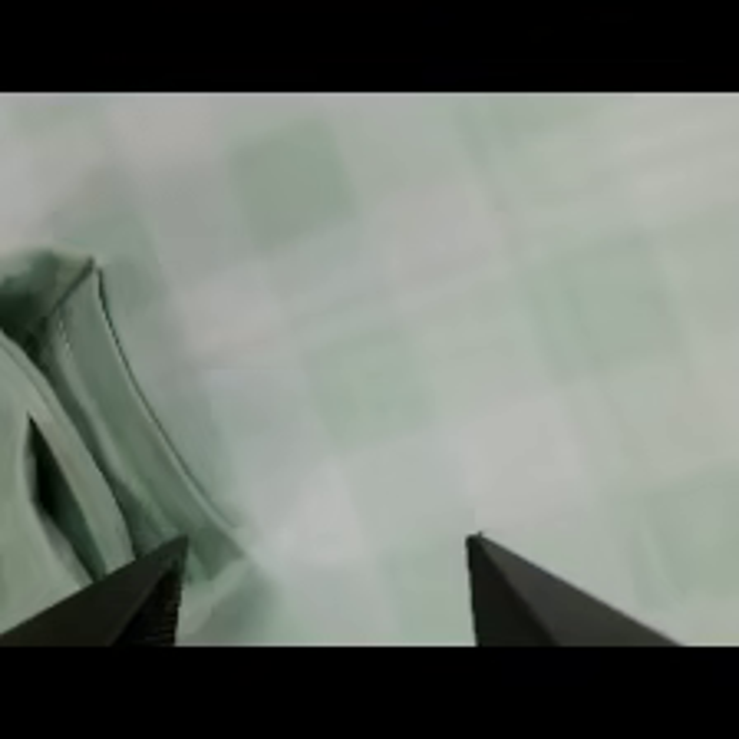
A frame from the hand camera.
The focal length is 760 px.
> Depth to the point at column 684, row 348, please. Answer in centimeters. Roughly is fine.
23 centimeters
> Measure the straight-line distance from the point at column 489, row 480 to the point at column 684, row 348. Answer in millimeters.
72 millimeters
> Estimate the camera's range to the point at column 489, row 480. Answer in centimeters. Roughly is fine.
25 centimeters
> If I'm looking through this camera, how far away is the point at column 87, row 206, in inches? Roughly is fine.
12 inches
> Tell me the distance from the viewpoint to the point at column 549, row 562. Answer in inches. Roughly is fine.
10 inches
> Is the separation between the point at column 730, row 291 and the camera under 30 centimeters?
Yes
